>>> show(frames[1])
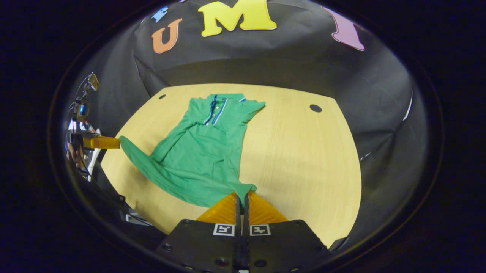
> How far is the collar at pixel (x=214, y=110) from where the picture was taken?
17.0 in from the camera.
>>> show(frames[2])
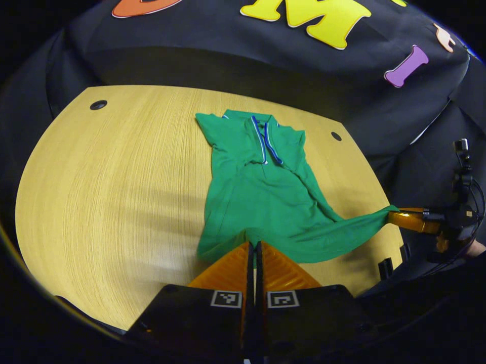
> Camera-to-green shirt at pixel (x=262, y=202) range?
Maybe 11.6 in.
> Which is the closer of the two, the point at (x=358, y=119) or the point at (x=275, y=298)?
It looks like the point at (x=275, y=298) is nearer.
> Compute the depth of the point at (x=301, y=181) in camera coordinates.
Somewhere near 13.4 in.
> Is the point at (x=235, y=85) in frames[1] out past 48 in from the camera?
nope
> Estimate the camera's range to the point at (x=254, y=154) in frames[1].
The camera is 12.1 in from the point at (x=254, y=154) in frames[1].
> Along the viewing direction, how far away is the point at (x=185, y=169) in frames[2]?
It's 11.3 in away.
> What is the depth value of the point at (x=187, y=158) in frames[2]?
11.8 in, roughly.
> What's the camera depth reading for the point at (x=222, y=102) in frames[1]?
Somewhere near 18.2 in.
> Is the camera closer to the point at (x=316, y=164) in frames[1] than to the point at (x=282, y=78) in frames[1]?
yep
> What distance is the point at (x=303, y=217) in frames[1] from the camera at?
About 7.4 in from the camera.
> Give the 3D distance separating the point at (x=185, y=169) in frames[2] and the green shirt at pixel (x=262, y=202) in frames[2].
Estimated: 6.2 in.
